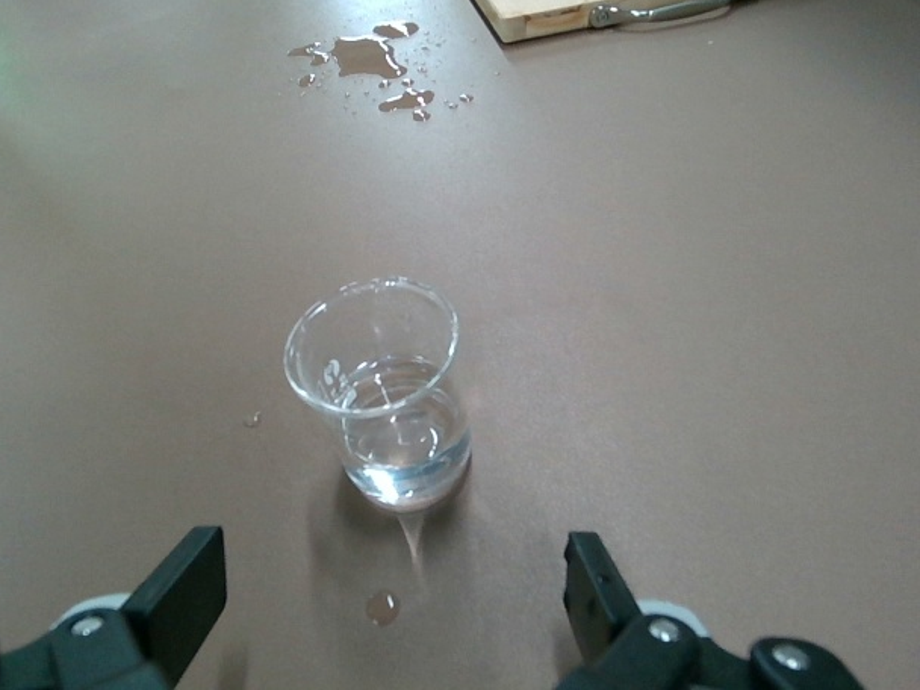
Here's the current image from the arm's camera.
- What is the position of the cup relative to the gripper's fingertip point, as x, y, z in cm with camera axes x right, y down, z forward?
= (-1.5, -5.0, 5.2)
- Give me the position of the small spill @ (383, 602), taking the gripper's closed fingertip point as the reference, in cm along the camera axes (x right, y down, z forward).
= (-0.6, 2.1, 0.7)
